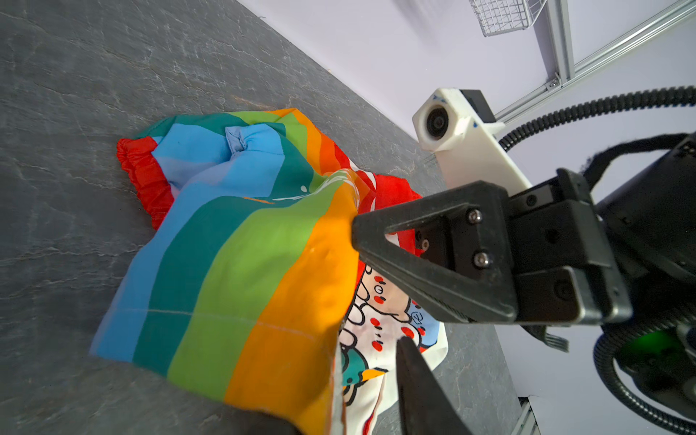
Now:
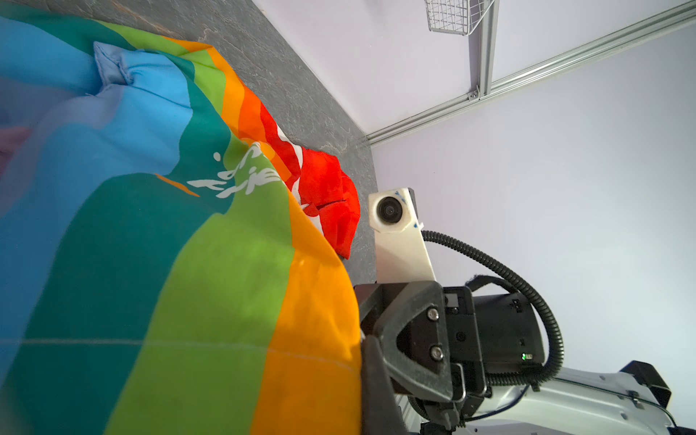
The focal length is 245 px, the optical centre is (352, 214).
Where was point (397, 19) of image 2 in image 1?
[449, 37]
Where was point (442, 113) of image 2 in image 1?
[516, 112]
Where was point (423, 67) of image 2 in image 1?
[485, 72]
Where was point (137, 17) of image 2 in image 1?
[248, 103]
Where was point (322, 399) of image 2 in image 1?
moved
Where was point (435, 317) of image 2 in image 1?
moved
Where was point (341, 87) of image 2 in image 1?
[402, 113]
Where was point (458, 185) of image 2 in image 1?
hidden
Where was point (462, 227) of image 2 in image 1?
hidden
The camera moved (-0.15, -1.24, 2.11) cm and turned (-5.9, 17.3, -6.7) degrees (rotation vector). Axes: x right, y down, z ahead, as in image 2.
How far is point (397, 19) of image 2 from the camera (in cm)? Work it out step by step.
Same point in image 1: (449, 37)
Lens distortion: small, but non-square pixels can throw off triangulation
Depth by eye: about 52.4 cm
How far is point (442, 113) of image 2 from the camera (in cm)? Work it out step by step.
Same point in image 1: (516, 112)
Lens distortion: small
Without the rotation = (516, 112) rotated by (5.9, -17.3, 6.7) degrees = (439, 112)
Parallax in x = 439 - 442 = -3 px, too small to triangulate
Depth by eye: about 81.6 cm
